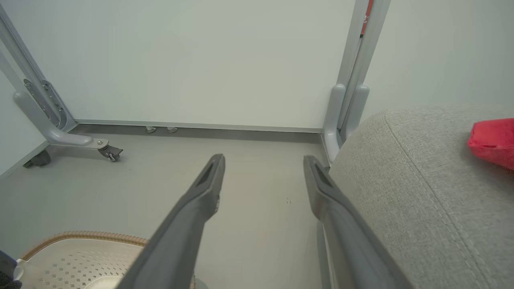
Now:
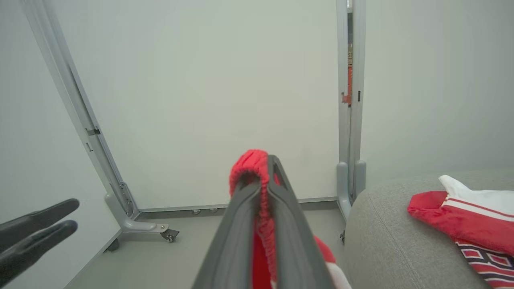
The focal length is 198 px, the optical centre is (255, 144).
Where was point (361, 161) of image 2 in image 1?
[364, 86]
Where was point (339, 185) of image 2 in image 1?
[328, 114]
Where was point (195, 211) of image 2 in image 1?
[148, 128]
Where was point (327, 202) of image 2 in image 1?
[307, 135]
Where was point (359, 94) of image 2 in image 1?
out of view
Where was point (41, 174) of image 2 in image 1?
out of view
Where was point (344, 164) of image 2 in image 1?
[342, 88]
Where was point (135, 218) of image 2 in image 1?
[69, 130]
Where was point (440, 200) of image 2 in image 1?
out of view
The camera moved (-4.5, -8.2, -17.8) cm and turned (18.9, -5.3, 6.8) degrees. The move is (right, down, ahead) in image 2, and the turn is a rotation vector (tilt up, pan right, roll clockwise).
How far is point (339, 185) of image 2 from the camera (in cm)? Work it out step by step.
Match in image 1: (328, 114)
Lens distortion: small
With the camera's turn undone = (328, 114) rotated by (-18.9, 5.3, -6.8) degrees = (349, 170)
Shift in y = 170 - 185 = -15 px
Pixels from centre = 170 - 144 = 26 px
Depth = (focal length * move down - pixels from centre * move ahead) / shift = (198 * (-8.2) - 26 * (-17.8)) / (-15) = (-1623.6 - (-462.8)) / (-15) = -1160.8 / (-15) = 77.4 cm
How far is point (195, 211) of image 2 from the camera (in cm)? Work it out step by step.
Match in image 1: (148, 128)
Lens distortion: small
With the camera's turn undone = (148, 128) rotated by (-18.9, 5.3, -6.8) degrees = (170, 205)
Shift in x = 170 - 195 = -25 px
Pixels from centre = 170 - 255 = -85 px
Depth = (focal length * move right - pixels from centre * move ahead) / shift = (198 * (-4.5) - (-85) * (-17.8)) / (-25) = (-891 - 1513) / (-25) = -2404 / (-25) = 96.2 cm
